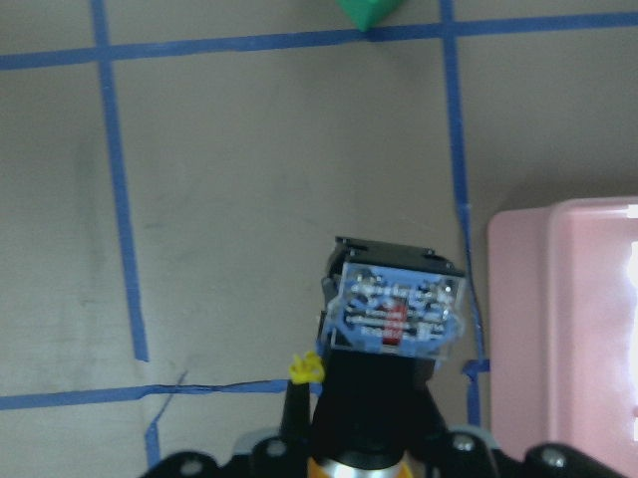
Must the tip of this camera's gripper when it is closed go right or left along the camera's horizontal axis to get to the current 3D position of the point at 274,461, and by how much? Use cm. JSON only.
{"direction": "left", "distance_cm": 2.2}

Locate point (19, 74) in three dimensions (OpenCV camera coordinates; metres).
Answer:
(-0.207, -0.113, 0.316)

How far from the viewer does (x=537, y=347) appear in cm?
26.0

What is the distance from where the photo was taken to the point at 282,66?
32.1 centimetres

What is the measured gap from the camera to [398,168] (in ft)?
1.081

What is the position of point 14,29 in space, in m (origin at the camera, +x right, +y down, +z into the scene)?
(-0.209, -0.143, 0.314)

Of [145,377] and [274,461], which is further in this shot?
[145,377]

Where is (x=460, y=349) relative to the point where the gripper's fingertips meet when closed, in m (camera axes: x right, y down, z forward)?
(0.090, 0.023, 0.181)

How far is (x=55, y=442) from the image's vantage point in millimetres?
338

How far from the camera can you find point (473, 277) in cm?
33.6

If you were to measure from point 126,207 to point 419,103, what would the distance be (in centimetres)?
21.9

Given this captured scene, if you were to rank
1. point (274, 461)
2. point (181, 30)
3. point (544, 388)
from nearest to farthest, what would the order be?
point (274, 461), point (544, 388), point (181, 30)

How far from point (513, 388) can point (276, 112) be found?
24.4cm

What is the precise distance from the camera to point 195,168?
32.5 cm

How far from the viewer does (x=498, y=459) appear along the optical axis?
0.365 feet

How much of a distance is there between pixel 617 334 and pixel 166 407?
1.104ft

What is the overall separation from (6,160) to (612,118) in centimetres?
43.0

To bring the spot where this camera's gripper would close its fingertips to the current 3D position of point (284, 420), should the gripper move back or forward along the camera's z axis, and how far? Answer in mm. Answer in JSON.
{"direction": "back", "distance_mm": 31}

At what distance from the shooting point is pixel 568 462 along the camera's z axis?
0.101 m

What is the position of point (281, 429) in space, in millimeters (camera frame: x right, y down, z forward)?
(-11, 51, 124)

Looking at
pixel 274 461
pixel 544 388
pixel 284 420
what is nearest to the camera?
pixel 274 461

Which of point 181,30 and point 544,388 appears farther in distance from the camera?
point 181,30

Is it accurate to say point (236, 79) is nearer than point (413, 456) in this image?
No

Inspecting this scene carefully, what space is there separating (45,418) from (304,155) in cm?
26.8

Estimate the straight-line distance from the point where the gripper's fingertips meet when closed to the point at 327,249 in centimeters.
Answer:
18.0

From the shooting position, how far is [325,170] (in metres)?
0.328

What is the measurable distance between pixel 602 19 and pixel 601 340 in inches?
9.14
